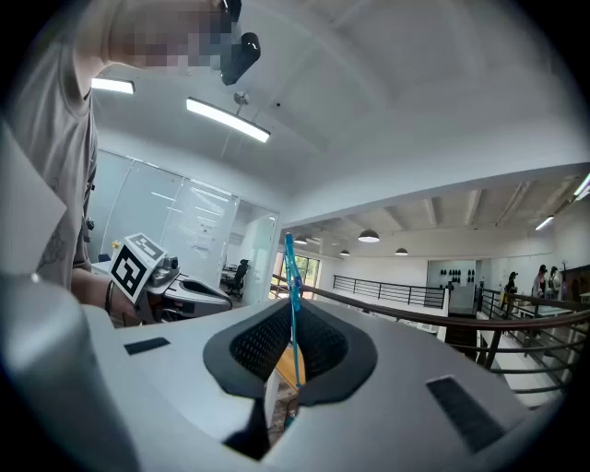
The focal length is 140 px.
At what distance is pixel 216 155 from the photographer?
2.387 m

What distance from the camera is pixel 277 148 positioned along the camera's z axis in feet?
9.155

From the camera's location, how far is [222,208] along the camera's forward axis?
2426mm

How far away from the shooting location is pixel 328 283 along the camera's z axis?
294.74 inches

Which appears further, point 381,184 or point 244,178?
point 244,178

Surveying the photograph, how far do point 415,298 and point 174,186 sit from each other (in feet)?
28.390

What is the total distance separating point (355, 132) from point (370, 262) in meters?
6.384

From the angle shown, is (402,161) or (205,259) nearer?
(402,161)

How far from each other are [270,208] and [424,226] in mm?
6176

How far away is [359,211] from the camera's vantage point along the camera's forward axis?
1.817m

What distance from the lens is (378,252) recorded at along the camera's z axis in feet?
20.426

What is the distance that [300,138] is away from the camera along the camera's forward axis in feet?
8.146

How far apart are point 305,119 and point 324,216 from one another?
5.830ft

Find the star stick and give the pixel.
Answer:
[291,277]

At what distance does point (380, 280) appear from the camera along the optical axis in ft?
19.862

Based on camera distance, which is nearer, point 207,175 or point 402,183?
point 402,183

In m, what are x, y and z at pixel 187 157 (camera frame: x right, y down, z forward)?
(-2.075, -1.459, 2.080)

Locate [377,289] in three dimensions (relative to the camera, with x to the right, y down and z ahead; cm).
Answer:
(403.1, 280.8, 604.4)
